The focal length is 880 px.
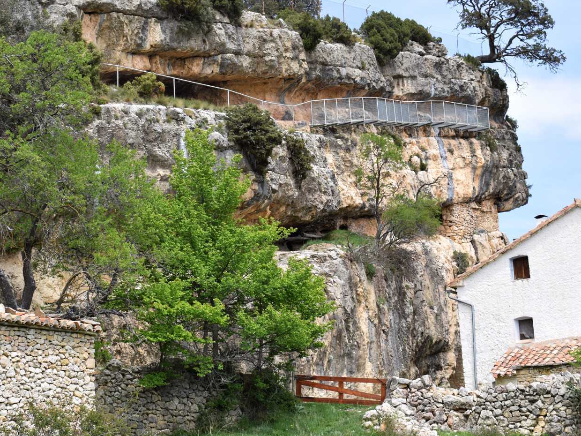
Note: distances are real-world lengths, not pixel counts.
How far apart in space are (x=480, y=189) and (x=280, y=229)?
24.7m

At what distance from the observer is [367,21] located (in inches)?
1986

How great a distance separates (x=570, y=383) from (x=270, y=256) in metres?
9.01

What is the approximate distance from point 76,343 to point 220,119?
56.2 feet

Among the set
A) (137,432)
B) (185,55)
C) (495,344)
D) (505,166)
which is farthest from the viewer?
(505,166)

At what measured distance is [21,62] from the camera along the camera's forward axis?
2482 cm

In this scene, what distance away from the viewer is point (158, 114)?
3412 centimetres

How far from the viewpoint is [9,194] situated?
2394 cm

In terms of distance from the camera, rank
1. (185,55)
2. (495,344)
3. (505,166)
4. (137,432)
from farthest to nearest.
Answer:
(505,166)
(185,55)
(495,344)
(137,432)

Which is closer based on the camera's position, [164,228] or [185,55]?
[164,228]

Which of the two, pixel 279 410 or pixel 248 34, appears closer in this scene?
pixel 279 410

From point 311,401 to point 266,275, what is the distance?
5.49m

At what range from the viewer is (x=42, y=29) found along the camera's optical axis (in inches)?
1282

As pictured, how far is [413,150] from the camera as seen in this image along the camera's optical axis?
45758 millimetres

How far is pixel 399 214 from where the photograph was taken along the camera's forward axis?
4048 centimetres

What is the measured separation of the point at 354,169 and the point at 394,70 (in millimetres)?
9549

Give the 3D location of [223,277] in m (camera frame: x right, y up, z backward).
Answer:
(-1.92, -1.69, -24.97)

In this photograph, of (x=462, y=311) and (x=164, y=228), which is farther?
(x=462, y=311)

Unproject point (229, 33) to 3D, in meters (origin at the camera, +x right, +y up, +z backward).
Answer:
(-2.89, 8.76, -41.52)

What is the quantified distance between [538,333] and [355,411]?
27.0 feet

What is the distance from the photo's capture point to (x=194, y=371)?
84.8 ft

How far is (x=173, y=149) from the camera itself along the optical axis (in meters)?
33.6

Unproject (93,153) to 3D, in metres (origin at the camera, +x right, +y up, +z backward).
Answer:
(-5.76, 1.90, -25.42)
